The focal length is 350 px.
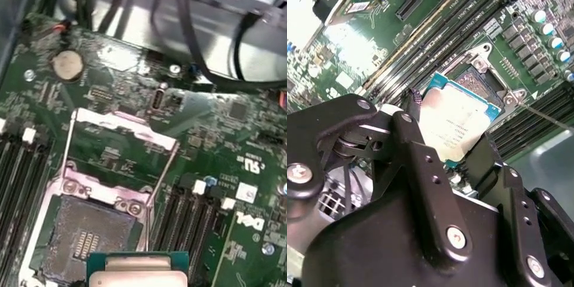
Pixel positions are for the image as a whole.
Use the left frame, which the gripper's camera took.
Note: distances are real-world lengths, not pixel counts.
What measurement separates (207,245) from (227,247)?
0.066 feet

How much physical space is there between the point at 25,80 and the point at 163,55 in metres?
0.097

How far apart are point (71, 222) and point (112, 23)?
0.150 m

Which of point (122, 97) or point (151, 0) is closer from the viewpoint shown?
point (122, 97)

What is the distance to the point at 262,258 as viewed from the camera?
0.806 ft

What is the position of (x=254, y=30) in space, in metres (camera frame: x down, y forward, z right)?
(-0.086, 0.271, 0.084)

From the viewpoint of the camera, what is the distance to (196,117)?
0.816 feet

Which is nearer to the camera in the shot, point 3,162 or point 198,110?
point 3,162

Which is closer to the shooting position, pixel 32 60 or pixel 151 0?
pixel 32 60

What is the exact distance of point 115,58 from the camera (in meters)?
0.246

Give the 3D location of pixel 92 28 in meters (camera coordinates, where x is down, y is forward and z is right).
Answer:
(-0.086, 0.258, -0.038)

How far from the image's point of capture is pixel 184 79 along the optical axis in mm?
250

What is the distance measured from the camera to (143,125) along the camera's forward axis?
24.4 cm

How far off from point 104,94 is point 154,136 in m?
0.045

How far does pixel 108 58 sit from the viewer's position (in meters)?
0.245

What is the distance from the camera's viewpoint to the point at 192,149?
0.246 meters

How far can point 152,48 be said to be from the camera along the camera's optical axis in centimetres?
26.3
